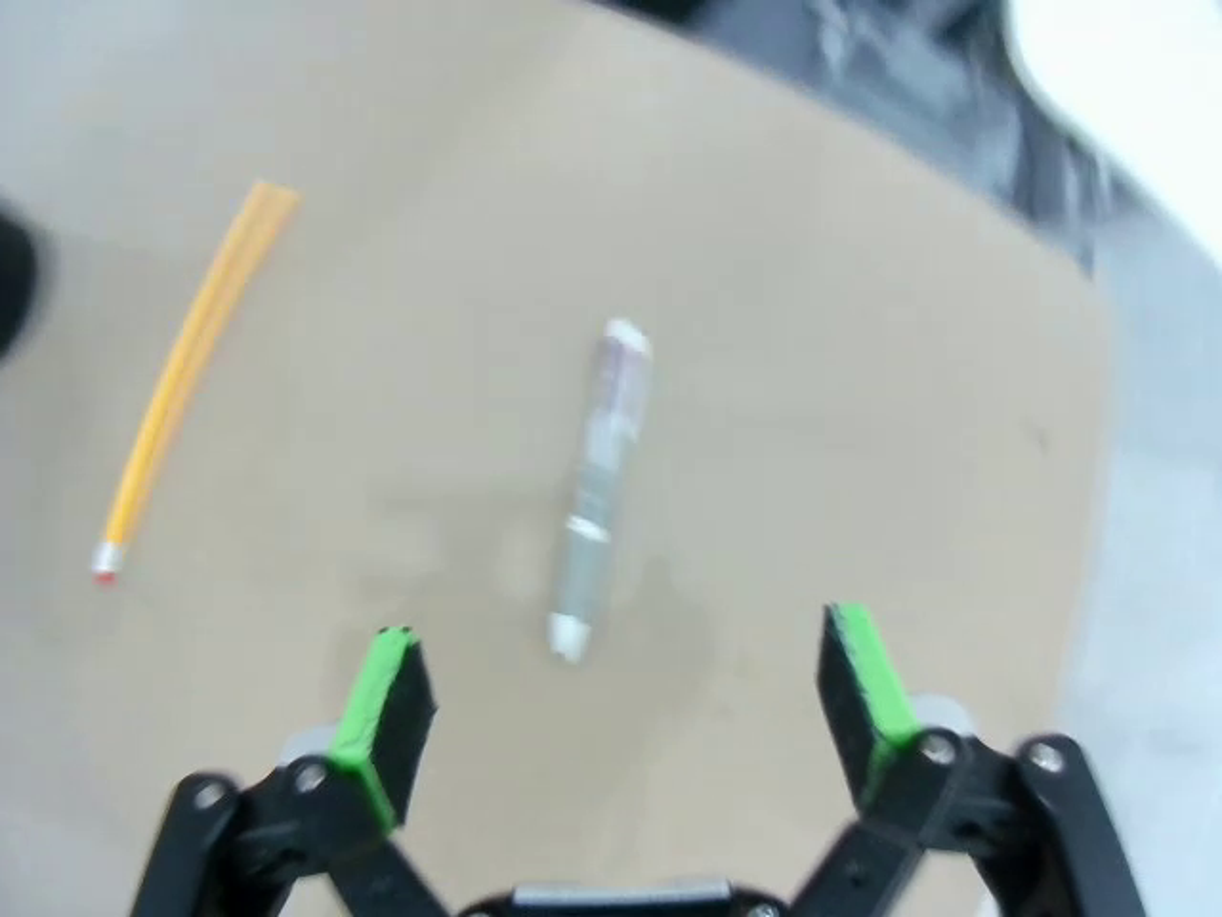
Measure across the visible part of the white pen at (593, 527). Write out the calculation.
Actual span ≈ 14.2 cm
Edge pixels: (568, 659), (632, 325)
Span in pixels = √((632 - 568)² + (659 - 325)²) = 340 px
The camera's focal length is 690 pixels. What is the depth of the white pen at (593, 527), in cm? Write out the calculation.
Depth = focal length · actual span / span in pixels = 690 · 14.2 / 340 = 28.8 cm
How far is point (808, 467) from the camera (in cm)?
31.4
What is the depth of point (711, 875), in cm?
28.3
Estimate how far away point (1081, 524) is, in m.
0.361
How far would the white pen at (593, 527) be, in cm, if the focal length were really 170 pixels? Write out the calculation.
Depth = focal length · actual span / span in pixels = 170 · 14.2 / 340 = 7.1 cm
